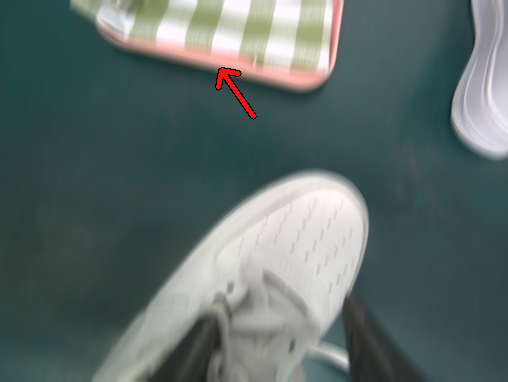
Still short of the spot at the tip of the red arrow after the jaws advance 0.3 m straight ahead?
No.

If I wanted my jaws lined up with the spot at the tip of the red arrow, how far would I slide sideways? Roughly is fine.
About 0.06 m left, I think.

